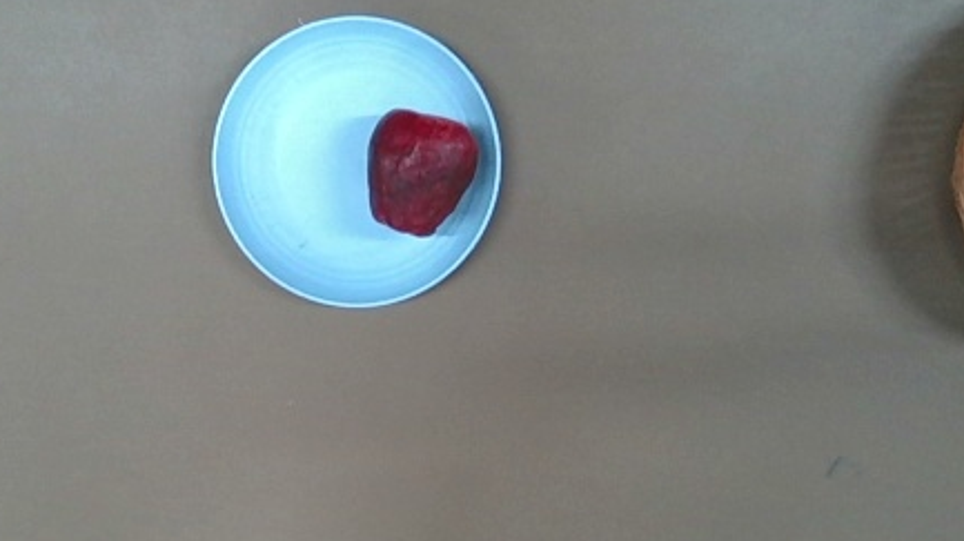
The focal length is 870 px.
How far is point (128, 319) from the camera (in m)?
0.65
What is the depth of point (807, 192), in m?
0.61
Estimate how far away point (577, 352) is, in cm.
64.1
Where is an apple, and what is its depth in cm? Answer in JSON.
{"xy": [421, 172], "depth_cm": 56.8}
